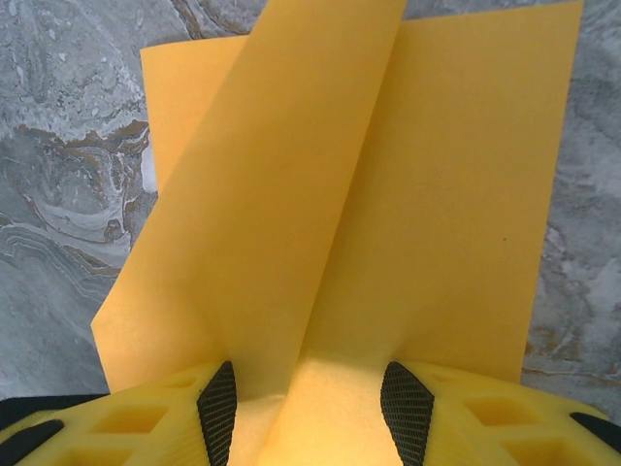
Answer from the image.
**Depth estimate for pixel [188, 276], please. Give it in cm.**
About 9.2 cm.

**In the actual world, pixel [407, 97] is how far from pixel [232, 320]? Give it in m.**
Approximately 0.065 m.

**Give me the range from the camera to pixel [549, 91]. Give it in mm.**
The depth is 65 mm.

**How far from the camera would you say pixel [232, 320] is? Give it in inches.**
3.7 in from the camera.

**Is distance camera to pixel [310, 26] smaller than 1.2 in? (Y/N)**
N.

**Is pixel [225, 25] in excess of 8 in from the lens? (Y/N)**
N.

